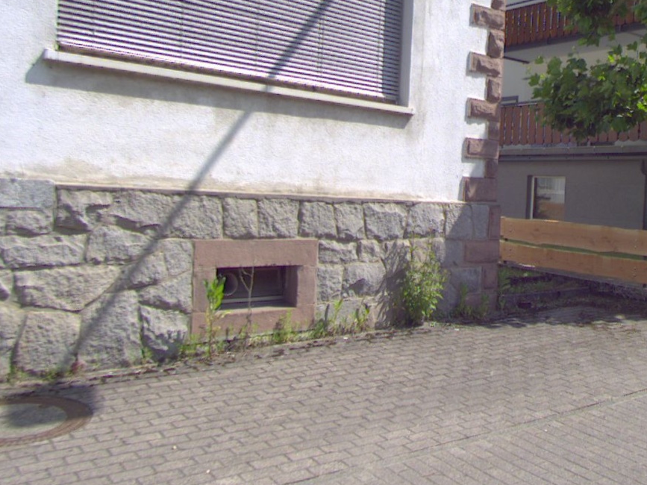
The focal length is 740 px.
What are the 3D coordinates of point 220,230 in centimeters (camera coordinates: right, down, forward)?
(-74, -9, 565)

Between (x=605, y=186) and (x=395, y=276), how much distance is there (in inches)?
287

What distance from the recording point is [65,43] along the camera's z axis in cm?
509

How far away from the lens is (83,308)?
5.12m

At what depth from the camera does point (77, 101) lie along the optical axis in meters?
5.08

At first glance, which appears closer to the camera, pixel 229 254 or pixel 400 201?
pixel 229 254

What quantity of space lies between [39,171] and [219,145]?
4.10 ft

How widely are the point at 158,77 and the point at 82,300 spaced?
1538 millimetres

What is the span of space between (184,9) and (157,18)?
0.23m

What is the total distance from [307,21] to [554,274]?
4.56 metres

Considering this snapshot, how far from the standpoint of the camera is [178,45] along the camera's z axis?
5.53 m

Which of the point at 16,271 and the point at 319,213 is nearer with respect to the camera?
the point at 16,271

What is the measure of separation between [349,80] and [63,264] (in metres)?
2.74

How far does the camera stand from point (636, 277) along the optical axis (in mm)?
8095

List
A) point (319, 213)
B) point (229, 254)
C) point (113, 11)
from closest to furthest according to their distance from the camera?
1. point (113, 11)
2. point (229, 254)
3. point (319, 213)

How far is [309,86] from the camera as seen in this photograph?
245 inches

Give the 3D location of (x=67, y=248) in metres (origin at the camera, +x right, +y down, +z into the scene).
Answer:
(-1.60, 0.03, 5.04)

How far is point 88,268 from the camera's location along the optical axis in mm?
5125

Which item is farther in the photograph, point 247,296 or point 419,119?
point 419,119

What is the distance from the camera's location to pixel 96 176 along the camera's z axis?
519 cm

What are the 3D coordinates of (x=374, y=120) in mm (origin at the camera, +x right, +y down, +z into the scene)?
(448, -1034, 6481)

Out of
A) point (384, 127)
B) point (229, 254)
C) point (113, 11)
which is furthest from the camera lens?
point (384, 127)

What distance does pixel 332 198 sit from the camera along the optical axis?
617cm
